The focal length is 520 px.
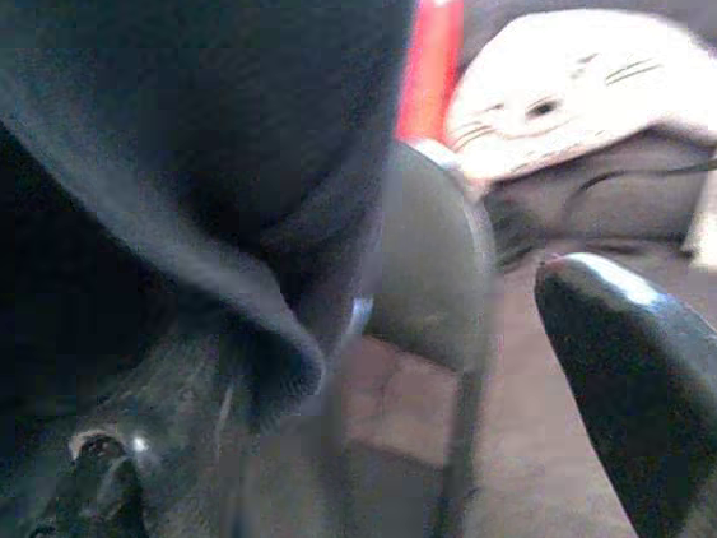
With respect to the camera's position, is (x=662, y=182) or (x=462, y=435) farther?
(x=662, y=182)

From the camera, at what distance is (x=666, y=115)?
2.497 feet

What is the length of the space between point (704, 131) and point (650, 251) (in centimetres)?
18.2

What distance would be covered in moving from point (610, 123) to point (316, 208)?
83.3cm

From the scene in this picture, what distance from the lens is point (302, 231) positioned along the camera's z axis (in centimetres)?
8.0

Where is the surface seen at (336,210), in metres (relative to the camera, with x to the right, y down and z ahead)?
(-0.003, -0.009, 0.078)

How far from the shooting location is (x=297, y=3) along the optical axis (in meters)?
0.062

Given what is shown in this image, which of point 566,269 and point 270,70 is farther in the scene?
point 566,269

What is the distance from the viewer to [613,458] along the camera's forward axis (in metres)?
0.079

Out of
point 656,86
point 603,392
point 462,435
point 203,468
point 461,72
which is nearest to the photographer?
point 203,468

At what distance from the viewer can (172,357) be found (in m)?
0.065

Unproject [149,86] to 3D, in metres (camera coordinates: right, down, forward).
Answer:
(-0.026, -0.022, 0.062)

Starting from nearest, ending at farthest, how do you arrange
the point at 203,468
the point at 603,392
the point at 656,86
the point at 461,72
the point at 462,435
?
the point at 203,468
the point at 603,392
the point at 462,435
the point at 656,86
the point at 461,72

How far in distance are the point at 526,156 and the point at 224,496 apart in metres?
0.865

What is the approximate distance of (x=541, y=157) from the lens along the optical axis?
2.767 ft

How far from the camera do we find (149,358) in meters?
0.066

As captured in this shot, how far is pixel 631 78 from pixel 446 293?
56.0 centimetres

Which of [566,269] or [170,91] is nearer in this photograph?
[170,91]

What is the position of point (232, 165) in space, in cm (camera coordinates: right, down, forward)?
(-1.7, -1.4, 7.1)

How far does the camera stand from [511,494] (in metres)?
0.579

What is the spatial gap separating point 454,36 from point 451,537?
872 millimetres

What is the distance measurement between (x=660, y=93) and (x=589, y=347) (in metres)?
0.816

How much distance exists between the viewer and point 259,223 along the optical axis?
0.255 ft
